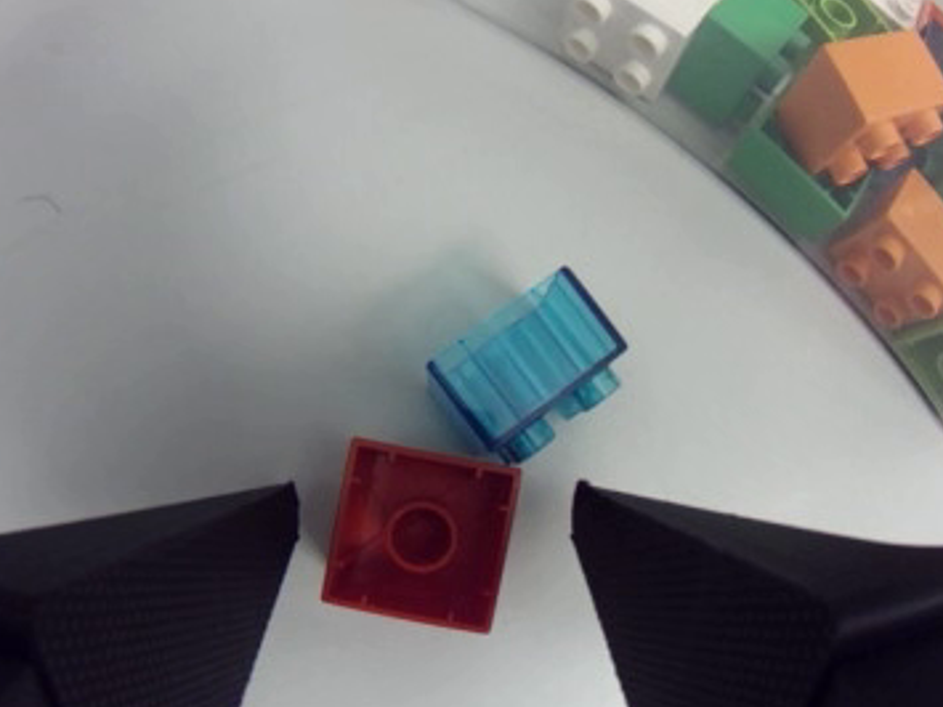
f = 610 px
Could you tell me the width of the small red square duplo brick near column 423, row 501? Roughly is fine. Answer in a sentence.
The breadth of the small red square duplo brick near column 423, row 501 is about 31 mm.
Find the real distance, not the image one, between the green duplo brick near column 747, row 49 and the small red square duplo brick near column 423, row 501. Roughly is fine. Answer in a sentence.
A straight line from the green duplo brick near column 747, row 49 to the small red square duplo brick near column 423, row 501 would be 110 mm long.
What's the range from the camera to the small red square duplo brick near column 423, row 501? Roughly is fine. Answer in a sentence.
The small red square duplo brick near column 423, row 501 appears at a camera distance of 109 mm.
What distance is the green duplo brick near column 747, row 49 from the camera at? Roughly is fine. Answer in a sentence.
Along the camera's viewing axis, the green duplo brick near column 747, row 49 is 101 mm out.
